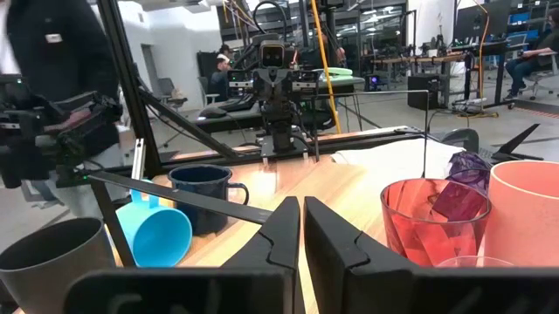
Along the line the hand is pointing, how far ahead of the fingertips does the navy mug at pixel (204,184) lie in inches? Leave out the unit.

11.3

Along the line the hand is pointing, how far ahead of the fingertips does the bright blue mug at pixel (155,225) lie in inches? Leave out the unit.

8.6

Along the line the hand is pointing, how far ahead of the fingertips does the light orange cup at pixel (522,225) lie in inches? Leave out the unit.

3.3

Camera view: the light orange cup at pixel (522,225) left or right of the gripper?

right

If I want the fingers aimed exactly at the bright blue mug at pixel (155,225), how do I shift them without going forward in inches? Leave out the unit. Count right and down as positive.

(-6.6, 6.1)

Quick one: lateral offset from the jaws to the navy mug at pixel (204,184) in inches? Leave out the unit. Use signs: + is right.

-4.7

